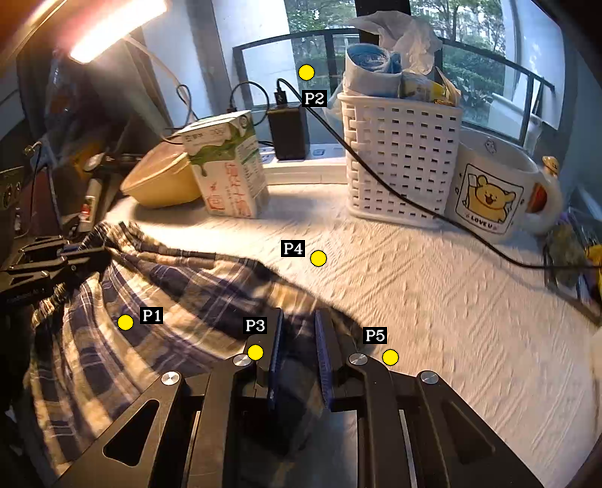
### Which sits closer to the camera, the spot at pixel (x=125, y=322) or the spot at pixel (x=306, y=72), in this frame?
the spot at pixel (x=125, y=322)

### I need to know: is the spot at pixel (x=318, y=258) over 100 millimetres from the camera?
yes

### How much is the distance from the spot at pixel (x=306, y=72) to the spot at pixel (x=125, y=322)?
1939 millimetres

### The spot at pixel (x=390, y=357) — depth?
123 millimetres

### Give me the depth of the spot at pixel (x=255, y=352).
86 millimetres

